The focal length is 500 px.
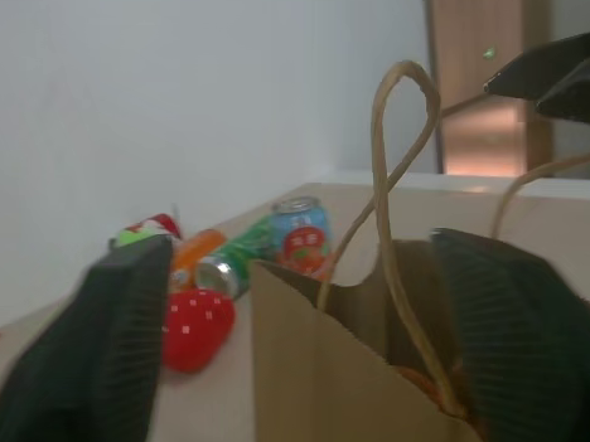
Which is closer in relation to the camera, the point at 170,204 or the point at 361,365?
the point at 361,365

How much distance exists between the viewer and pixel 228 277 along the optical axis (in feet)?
1.732

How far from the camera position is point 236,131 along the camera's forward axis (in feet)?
2.705

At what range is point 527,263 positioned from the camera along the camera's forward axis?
8.1 centimetres

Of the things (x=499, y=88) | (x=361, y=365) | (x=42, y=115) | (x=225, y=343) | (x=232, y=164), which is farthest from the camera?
(x=232, y=164)

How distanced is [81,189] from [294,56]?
0.462m

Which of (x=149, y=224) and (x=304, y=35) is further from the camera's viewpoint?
(x=304, y=35)

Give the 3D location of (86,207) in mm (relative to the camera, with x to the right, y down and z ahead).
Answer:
(-278, -19, 646)

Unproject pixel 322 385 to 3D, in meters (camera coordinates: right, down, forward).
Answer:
(0.011, 0.068, 0.206)

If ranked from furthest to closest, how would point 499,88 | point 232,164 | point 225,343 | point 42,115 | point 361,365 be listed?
point 232,164, point 42,115, point 225,343, point 499,88, point 361,365

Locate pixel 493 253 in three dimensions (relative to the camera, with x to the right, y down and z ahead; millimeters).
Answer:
(33, 6, 86)

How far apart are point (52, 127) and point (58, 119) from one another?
14 mm

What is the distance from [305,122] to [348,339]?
0.792 meters

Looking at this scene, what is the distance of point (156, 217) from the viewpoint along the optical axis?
67.0cm

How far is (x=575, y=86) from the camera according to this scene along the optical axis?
0.666 ft

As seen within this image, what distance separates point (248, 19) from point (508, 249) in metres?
0.819

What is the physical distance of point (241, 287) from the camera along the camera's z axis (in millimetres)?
541

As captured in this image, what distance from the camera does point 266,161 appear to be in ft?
2.890

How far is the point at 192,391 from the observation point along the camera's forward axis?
0.405m

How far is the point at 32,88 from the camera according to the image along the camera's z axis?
58.6cm

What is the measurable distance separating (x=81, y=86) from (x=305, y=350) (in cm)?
55.2

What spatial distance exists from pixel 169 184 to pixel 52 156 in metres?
0.177

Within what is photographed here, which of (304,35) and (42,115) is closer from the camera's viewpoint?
(42,115)
